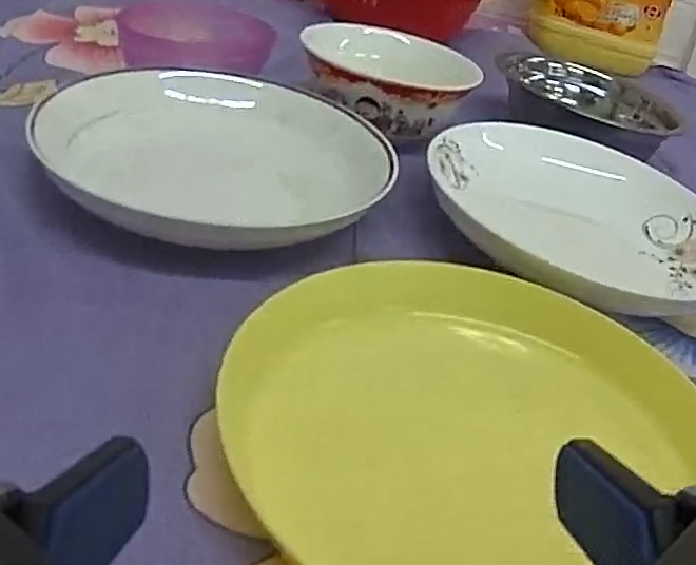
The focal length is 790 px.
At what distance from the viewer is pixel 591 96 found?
552 mm

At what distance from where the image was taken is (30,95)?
1.385 feet

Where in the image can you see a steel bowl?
(590,98)

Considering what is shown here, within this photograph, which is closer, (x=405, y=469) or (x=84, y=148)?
(x=405, y=469)

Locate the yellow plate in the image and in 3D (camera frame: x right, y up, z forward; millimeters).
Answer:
[455,436], at (36, -52, 260)

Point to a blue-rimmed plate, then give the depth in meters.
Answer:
[212,157], 0.380 meters

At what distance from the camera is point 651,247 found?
40.9 centimetres

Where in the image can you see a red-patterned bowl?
(389, 76)

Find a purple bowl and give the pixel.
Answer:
(195,33)

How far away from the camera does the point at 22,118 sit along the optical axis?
394 millimetres

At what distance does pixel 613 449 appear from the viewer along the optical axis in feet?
0.878

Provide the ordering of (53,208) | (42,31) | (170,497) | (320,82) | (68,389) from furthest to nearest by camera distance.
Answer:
(42,31)
(320,82)
(53,208)
(68,389)
(170,497)

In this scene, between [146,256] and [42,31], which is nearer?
[146,256]

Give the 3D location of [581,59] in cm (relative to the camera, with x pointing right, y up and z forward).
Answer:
(24.6, 23.5, 78.2)

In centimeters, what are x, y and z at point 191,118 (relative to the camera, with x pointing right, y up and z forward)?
(-8.2, 8.5, 40.0)

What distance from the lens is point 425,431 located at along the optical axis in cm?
25.8

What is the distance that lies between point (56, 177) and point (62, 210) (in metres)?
0.030

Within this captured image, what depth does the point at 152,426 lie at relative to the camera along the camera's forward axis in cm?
23.8

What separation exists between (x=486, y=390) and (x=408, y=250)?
96 mm

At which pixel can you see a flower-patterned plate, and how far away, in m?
[578, 211], 0.430 m

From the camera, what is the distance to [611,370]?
11.71 inches

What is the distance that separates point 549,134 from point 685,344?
0.542 feet

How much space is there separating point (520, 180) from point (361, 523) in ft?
0.871
